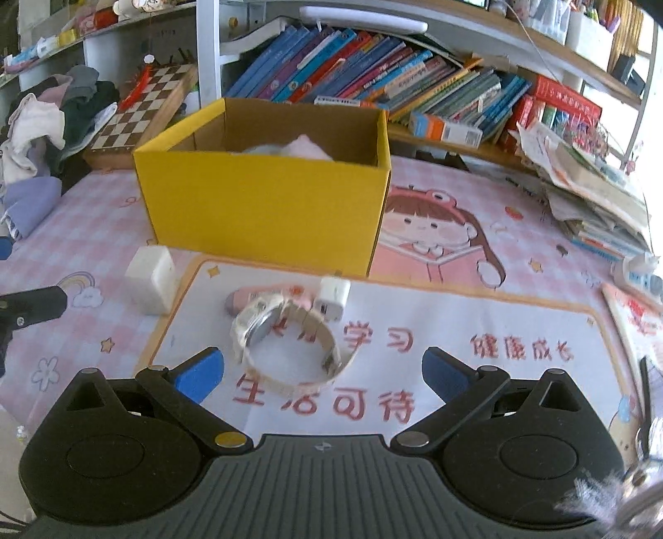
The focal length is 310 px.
How big is the depth gap between the surface at (377,33) and the surface at (320,327)? [cm] Just the number.
=> 21.8
How far back from the lens is the surface at (260,493)? [cm] Just the number.
=> 3.9
When you look at this picture and think about how far things are from the camera, which would you say is nearer, the surface at (344,425) or the surface at (129,309)?
=> surface at (344,425)
How far does the surface at (296,245) lie from the point of view of this shot? [cm] Just the number.
=> 28.6
At what distance from the camera does the surface at (206,203) appear? [cm] Just the number.
=> 26.7
Give the 3D distance separating the surface at (206,203) and the surface at (344,425). [cm] Just the number.
=> 22.1
Next, the distance between the surface at (129,309) and the surface at (377,33). [cm] Just the number.
=> 61.5
